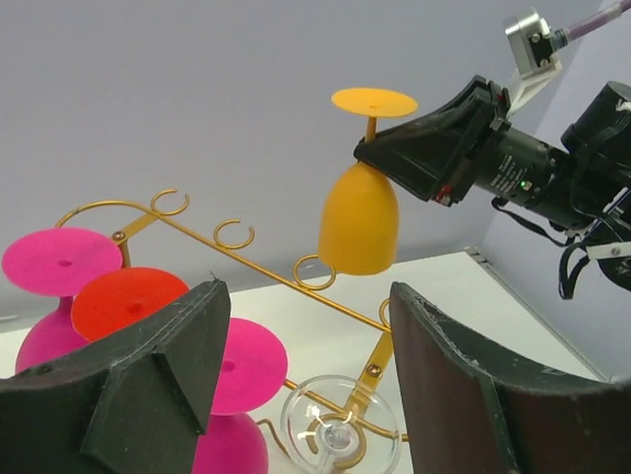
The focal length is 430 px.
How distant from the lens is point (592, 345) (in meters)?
0.834

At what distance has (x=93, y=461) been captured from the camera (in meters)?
0.065

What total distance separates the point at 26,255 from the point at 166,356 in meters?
0.280

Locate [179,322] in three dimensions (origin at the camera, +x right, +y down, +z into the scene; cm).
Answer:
(-3.2, 2.0, 10.2)

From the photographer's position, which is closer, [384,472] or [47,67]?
[384,472]

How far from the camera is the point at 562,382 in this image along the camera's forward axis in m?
0.064

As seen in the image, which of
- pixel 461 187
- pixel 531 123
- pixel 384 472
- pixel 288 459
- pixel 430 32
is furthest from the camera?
pixel 531 123

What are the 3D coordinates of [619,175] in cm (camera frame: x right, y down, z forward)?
(22.7, -4.6, 31.3)

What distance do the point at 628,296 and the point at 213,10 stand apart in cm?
83.2

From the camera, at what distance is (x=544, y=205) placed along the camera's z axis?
0.352m

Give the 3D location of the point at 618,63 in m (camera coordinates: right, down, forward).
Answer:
(0.537, -0.308, 0.745)

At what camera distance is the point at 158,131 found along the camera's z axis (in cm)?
59.0

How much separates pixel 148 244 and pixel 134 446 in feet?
2.192

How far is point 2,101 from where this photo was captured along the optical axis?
497 millimetres

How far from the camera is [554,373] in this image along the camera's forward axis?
7.3 cm

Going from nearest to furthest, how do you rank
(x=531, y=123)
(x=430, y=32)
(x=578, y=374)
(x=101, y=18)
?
(x=101, y=18) → (x=430, y=32) → (x=578, y=374) → (x=531, y=123)

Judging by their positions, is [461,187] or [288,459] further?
[288,459]

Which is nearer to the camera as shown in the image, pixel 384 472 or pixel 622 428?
pixel 622 428

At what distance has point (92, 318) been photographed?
0.899 feet

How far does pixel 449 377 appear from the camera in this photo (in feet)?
0.247

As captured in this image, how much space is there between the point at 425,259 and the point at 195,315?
2.982 ft

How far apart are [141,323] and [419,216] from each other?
86.9 centimetres

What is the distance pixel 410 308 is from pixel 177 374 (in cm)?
5.9
